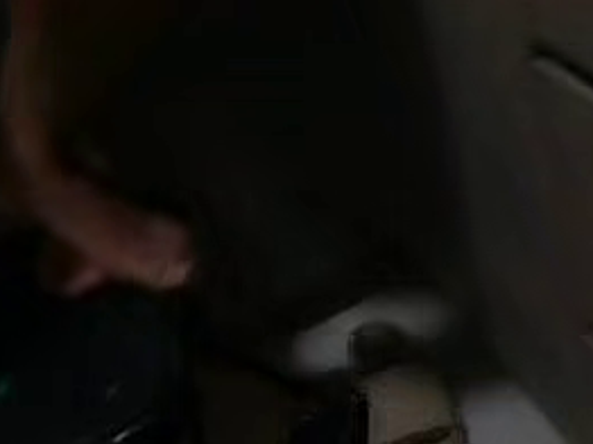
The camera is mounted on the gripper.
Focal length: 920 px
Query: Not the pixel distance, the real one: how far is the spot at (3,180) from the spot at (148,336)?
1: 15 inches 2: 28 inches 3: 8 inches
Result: 3
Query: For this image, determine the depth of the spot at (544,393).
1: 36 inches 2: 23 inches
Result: 1
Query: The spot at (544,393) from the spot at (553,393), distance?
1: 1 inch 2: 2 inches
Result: 1
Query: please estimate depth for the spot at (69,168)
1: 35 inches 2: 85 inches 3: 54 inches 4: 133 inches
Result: 1
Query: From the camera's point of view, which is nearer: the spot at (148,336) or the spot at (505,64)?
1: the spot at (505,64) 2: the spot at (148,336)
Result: 1
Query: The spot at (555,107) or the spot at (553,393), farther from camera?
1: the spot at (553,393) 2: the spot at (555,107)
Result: 1
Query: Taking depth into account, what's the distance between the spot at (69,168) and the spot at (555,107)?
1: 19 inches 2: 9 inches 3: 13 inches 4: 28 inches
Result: 1
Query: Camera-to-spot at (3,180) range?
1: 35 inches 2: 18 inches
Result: 1
